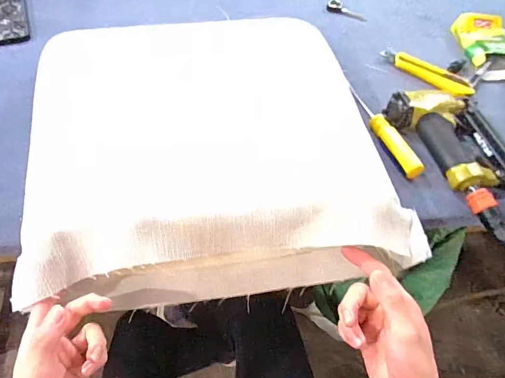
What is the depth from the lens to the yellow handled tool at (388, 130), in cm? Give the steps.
Edge pixels: (349, 84), (418, 176)
Actual size parallel to the image plane ≈ 17.0 cm
Size in the image = √((418 − 349)² + (176 − 84)²) = 115 px
Focal length ≈ 370 px
Depth = focal length × actual size / size in the image = 370 × 17.0 / 115 = 54.7 cm
